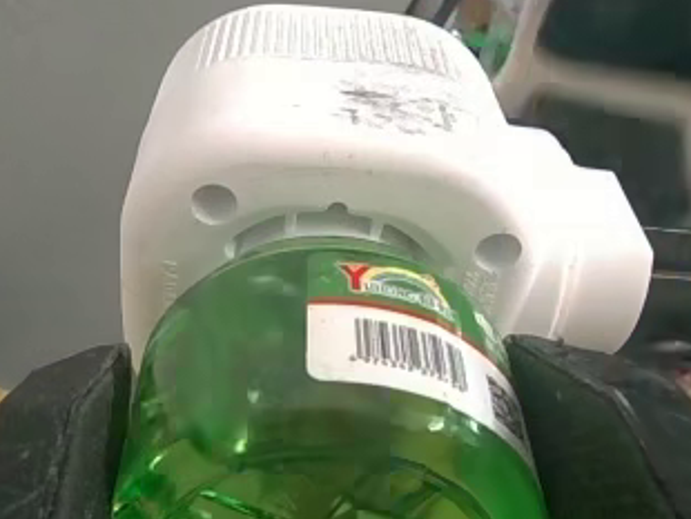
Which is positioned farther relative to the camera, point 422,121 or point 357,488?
point 422,121

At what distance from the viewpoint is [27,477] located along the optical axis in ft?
0.219

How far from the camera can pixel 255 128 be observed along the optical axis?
99mm

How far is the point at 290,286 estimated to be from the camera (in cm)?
8.7

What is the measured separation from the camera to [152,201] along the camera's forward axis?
0.101m

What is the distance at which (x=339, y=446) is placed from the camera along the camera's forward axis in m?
0.077

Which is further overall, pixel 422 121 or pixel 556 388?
pixel 422 121

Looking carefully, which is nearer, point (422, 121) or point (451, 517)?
point (451, 517)

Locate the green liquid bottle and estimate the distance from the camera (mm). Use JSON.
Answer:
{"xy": [319, 471], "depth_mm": 78}

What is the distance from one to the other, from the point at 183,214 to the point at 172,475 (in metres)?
0.033

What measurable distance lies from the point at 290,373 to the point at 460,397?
16 mm

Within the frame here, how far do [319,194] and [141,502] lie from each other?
39 mm

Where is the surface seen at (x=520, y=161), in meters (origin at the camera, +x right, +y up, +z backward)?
(0.022, 0.013, -0.117)

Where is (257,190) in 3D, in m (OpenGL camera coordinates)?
(-0.010, 0.008, -0.100)

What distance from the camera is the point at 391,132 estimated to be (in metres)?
0.104

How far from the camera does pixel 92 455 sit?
76mm

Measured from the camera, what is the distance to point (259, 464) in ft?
0.254
